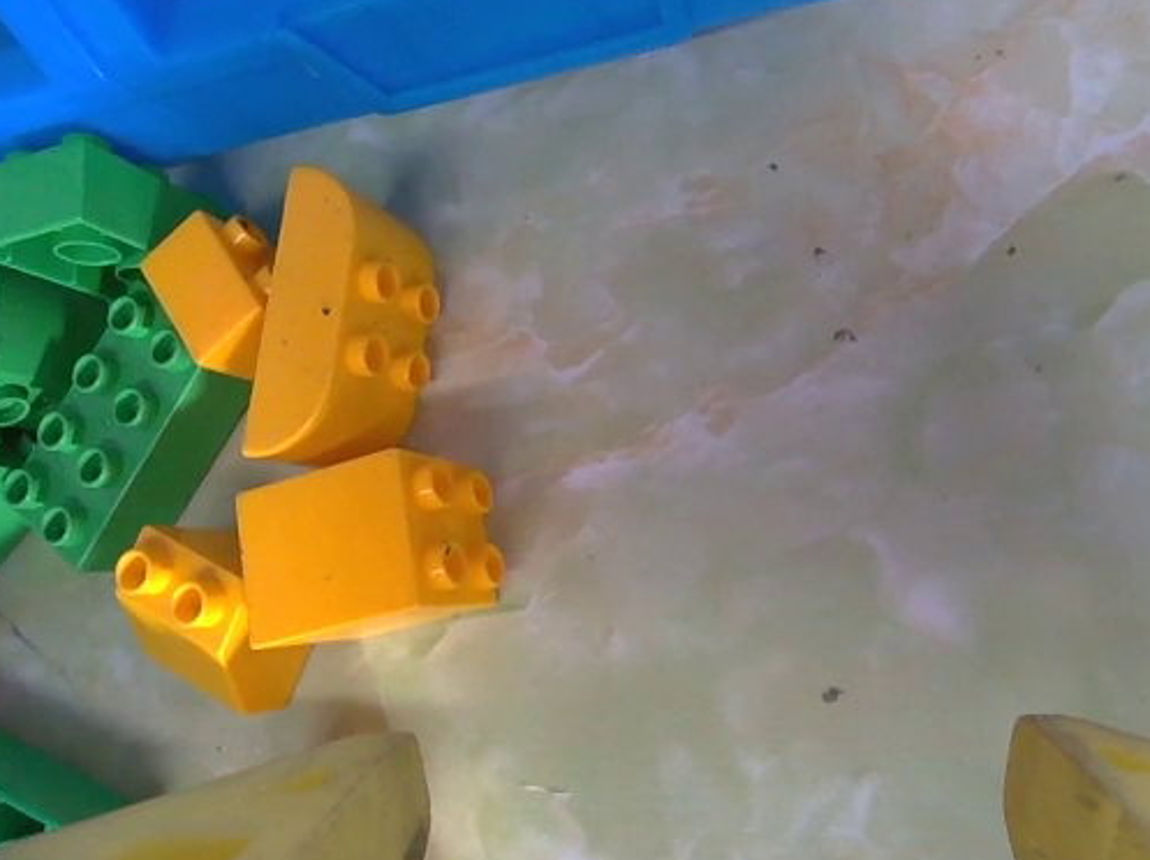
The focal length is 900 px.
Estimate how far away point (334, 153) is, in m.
0.230
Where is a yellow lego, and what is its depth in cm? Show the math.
Pixel: (355, 299)
Edge pixels: (268, 309), (425, 335)
Size in the image = √((425 − 268)² + (335 − 309)²) = 159 px
Real size ≈ 3.4 cm
Distance = focal length × real size ÷ size in the image = 900 × 3.4 ÷ 159 = 19.2 cm
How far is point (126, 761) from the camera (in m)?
0.216
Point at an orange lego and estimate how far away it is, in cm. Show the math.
Pixel: (179, 588)
Edge pixels: (150, 527), (264, 709)
Size in the image = √((264 − 150)² + (709 − 527)²) = 215 px
Real size ≈ 4.7 cm
Distance = focal length × real size ÷ size in the image = 900 × 4.7 ÷ 215 = 19.7 cm
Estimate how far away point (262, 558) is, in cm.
17.8
